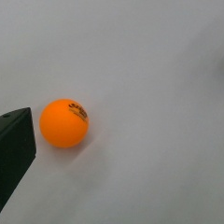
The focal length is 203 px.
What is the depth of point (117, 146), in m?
0.193
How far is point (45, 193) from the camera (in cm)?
16.1
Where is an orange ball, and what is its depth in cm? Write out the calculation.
Location: (64, 122)
Edge pixels: (39, 123), (88, 123)
Span in pixels = 88 - 39 = 49 px
Physical span ≈ 3.8 cm
Distance = focal length × physical span / span in pixels = 203 × 3.8 / 49 = 15.7 cm
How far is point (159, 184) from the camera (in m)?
0.185
